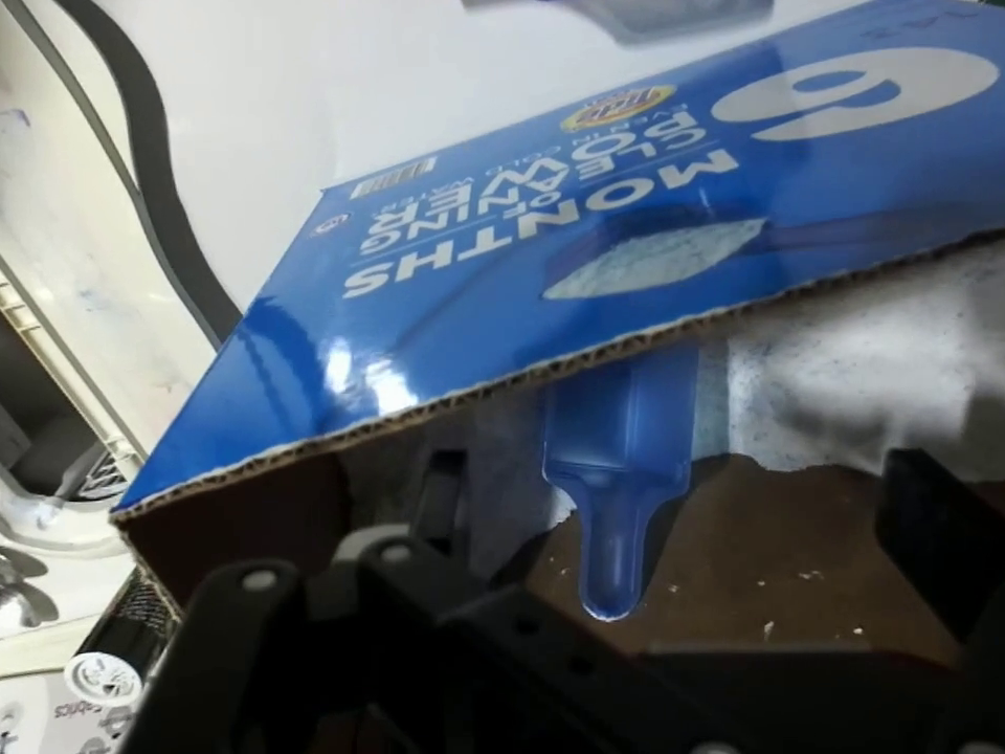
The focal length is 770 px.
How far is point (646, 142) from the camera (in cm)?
25.5
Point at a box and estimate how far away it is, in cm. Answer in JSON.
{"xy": [922, 124], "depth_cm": 19.6}
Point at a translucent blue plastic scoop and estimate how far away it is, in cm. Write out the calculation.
Location: (620, 406)
Edges: (544, 474), (688, 484)
Apparent size = √((688 - 544)² + (484 - 474)²) = 144 px
Physical size ≈ 5.7 cm
Distance = focal length · physical size / apparent size = 770 · 5.7 / 144 = 30.5 cm
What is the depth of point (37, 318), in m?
0.393
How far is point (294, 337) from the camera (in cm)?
21.4
